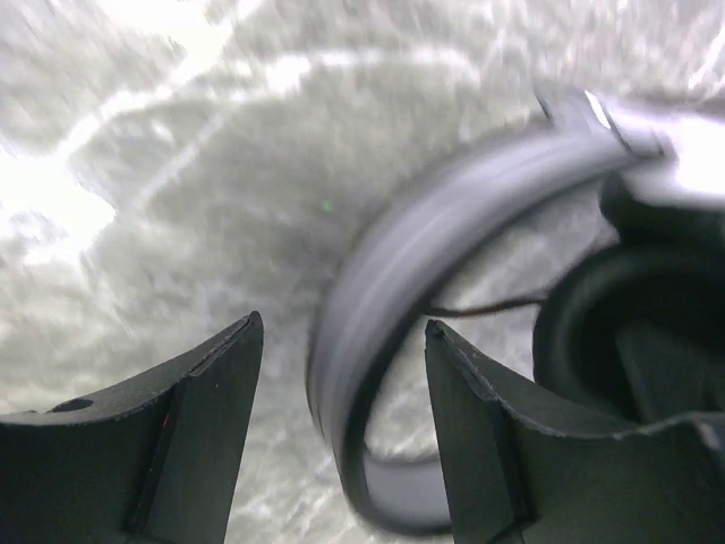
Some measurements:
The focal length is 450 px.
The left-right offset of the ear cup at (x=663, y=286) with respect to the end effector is 12.7 centimeters to the right.
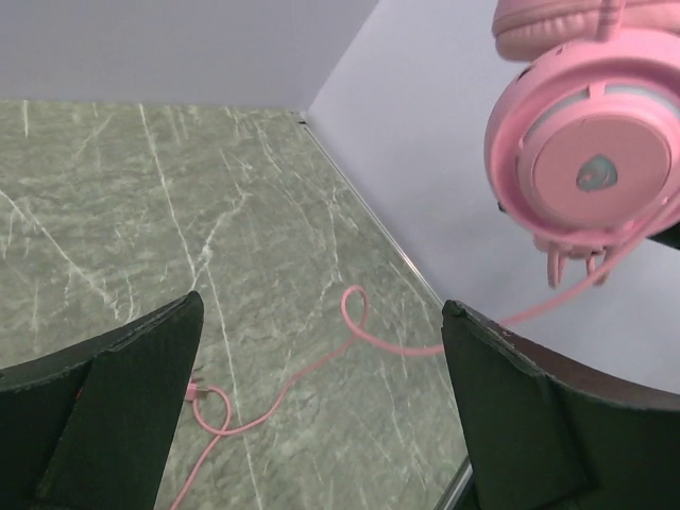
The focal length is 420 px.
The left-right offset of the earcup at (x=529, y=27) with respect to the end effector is 9.9 centimeters to the right.
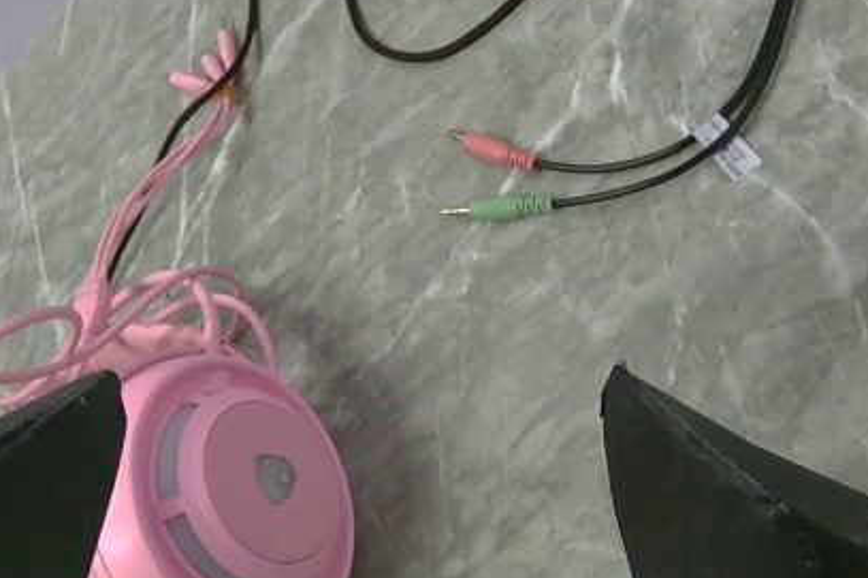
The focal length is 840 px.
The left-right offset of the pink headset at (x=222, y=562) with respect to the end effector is 4.2 centimeters to the left.
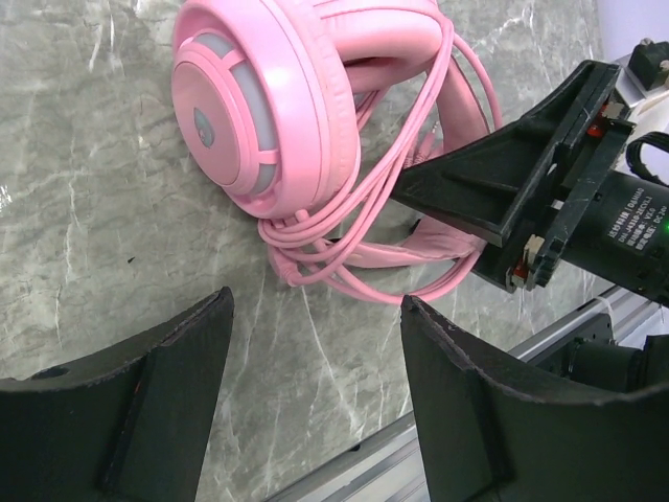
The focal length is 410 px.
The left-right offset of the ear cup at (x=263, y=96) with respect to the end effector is 2.1 centimeters to the left.
